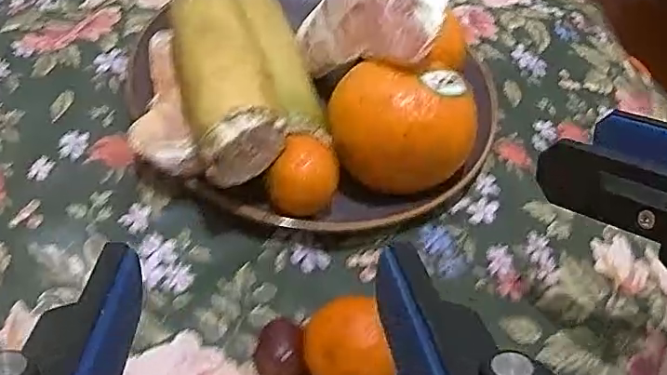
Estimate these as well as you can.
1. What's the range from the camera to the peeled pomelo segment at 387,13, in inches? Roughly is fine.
10 inches or so.
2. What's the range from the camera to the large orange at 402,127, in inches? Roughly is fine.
9 inches or so.
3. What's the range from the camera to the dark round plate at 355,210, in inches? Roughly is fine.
10 inches or so.
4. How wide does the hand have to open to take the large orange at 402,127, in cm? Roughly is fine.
6 centimeters, roughly.
